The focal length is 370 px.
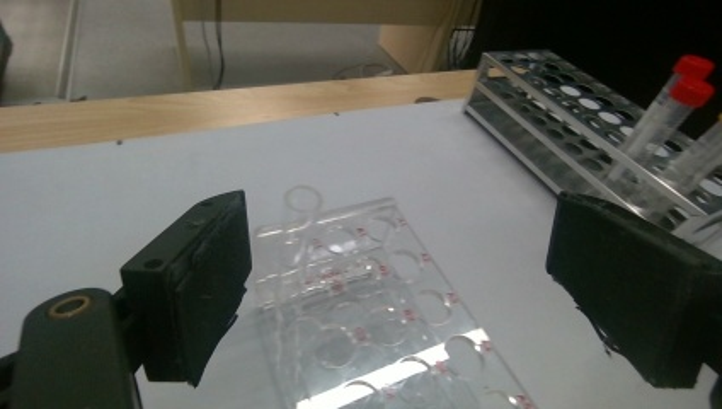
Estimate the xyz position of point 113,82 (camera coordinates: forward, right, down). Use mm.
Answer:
(1532, -1030, -506)

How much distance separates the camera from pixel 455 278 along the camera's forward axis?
26.3 centimetres

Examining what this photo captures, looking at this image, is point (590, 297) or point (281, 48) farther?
point (281, 48)

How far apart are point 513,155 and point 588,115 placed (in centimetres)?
8.1

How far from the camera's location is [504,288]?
10.41 inches

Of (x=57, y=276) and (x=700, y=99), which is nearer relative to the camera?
(x=57, y=276)

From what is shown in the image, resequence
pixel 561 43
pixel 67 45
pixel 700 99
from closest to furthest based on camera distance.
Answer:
1. pixel 700 99
2. pixel 561 43
3. pixel 67 45

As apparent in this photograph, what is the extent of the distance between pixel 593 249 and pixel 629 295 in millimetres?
13

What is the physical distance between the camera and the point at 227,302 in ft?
0.273

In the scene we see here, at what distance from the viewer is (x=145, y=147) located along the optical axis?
0.301m

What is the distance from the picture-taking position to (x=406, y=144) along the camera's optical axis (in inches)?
14.56

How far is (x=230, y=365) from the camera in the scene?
196mm

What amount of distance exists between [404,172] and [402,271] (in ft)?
0.572

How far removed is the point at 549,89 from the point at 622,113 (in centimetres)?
7.0

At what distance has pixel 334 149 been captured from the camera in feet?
1.127

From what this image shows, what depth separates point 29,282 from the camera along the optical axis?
0.681ft

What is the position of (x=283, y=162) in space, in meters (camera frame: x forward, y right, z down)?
(0.318, -0.065, -0.035)

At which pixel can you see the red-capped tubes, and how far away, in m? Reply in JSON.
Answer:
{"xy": [673, 106], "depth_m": 0.254}
